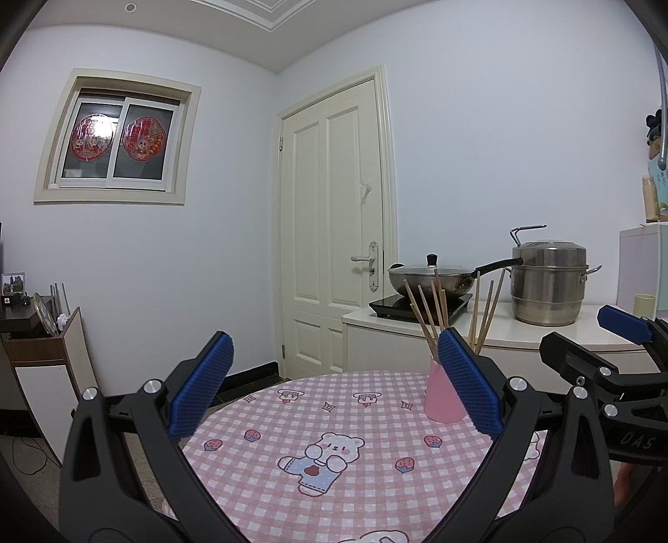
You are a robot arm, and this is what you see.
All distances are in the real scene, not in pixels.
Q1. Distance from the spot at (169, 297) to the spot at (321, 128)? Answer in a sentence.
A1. As the crow flies, the spot at (321, 128) to the spot at (169, 297) is 1.41m.

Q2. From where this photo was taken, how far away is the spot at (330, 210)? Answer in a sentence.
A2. Along the camera's viewing axis, the spot at (330, 210) is 1.49m out.

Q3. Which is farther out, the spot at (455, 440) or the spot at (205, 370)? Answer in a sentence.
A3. Of the two, the spot at (455, 440) and the spot at (205, 370), the farther is the spot at (455, 440).

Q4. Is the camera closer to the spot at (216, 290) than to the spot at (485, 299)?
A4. No.

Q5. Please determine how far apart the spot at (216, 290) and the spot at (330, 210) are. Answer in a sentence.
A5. From the spot at (216, 290) to the spot at (330, 210) it is 0.88m.

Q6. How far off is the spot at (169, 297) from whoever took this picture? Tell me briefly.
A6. The depth at the spot at (169, 297) is 1.29m.

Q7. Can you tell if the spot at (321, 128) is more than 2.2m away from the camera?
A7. No.

